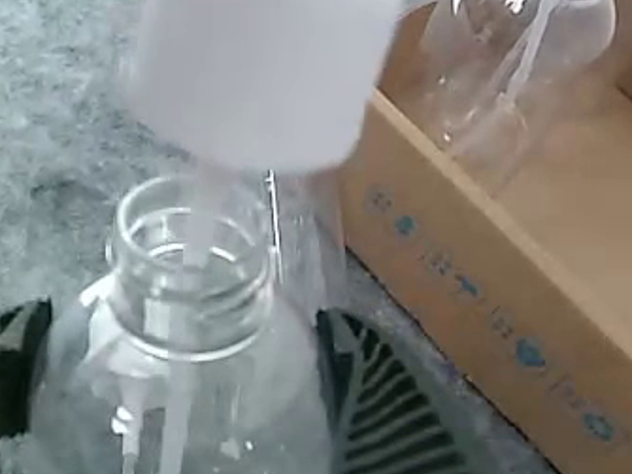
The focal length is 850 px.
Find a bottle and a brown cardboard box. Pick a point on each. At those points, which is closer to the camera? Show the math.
Bottle: pixel (180, 437), depth ≈ 11.9 cm
Brown cardboard box: pixel (595, 269), depth ≈ 29.6 cm
Compare the depths: 11.9 < 29.6
Closer: bottle
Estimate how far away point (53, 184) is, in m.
0.264
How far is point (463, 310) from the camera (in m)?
0.246
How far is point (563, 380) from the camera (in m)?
0.226
